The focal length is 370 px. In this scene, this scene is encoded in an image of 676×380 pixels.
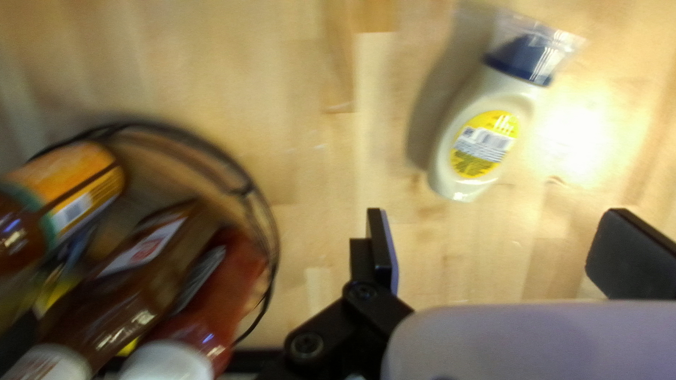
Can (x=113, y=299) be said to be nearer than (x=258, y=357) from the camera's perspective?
Yes

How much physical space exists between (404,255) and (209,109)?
0.230m

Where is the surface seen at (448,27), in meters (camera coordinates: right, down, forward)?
(0.083, -0.122, 0.281)

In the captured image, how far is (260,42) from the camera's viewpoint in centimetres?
29.3

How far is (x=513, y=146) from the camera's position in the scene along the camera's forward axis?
0.313m

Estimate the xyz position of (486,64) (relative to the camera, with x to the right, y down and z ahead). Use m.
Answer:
(0.115, -0.098, 0.290)

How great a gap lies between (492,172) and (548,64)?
0.300 feet

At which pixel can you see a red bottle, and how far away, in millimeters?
(240,272), 298 millimeters

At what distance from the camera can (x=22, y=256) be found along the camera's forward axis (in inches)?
8.81

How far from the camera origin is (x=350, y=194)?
0.348m

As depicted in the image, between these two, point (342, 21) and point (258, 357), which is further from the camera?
point (258, 357)

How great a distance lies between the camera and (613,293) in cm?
13.6

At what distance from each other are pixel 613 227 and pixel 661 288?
2.8 cm

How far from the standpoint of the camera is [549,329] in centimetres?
7.4

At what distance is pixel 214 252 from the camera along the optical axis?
0.305m

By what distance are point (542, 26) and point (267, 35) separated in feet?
0.678

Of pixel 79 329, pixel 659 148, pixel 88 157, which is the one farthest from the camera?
pixel 659 148

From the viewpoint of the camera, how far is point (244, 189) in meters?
0.330

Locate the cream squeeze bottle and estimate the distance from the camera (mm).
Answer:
(473, 141), 300 mm
